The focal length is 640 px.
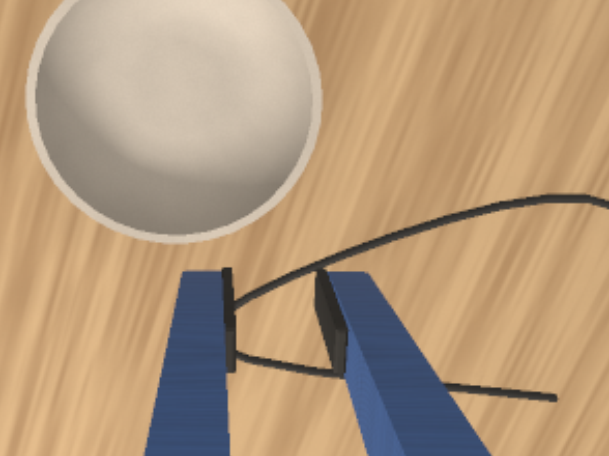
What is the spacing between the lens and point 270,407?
0.273 metres

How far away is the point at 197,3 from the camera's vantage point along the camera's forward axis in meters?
0.197

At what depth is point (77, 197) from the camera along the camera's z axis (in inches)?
7.79

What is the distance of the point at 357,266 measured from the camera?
9.96 inches

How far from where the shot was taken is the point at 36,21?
0.198 m

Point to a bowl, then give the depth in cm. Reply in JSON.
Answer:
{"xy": [175, 98], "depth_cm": 21.2}

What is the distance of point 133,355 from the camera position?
0.255 metres
